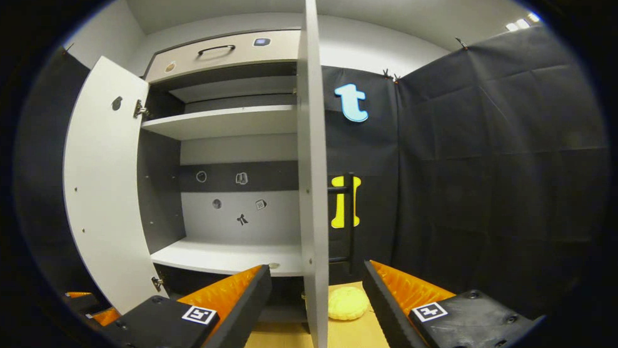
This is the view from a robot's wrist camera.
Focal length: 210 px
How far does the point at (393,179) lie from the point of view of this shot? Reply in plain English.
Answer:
I'd estimate 1142 millimetres.
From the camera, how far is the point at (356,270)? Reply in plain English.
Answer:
About 1084 millimetres from the camera.
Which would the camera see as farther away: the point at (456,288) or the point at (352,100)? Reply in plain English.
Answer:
The point at (352,100) is deeper.
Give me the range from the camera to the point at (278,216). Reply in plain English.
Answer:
Looks like 737 millimetres.
